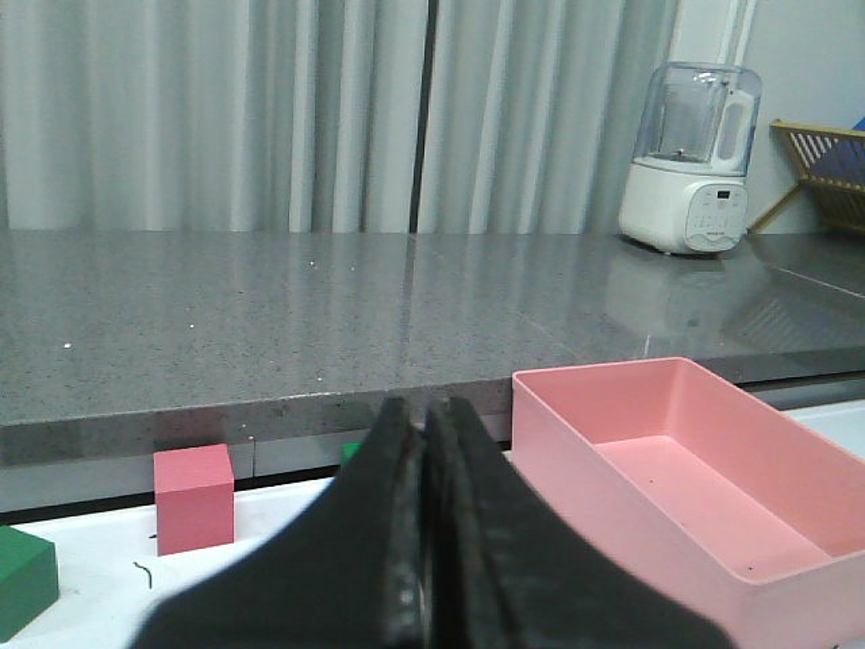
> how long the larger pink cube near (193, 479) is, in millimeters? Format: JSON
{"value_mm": 80}
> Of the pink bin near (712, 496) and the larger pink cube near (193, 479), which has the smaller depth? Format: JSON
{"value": "larger pink cube"}
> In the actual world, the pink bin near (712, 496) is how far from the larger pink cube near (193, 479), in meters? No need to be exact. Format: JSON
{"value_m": 0.51}
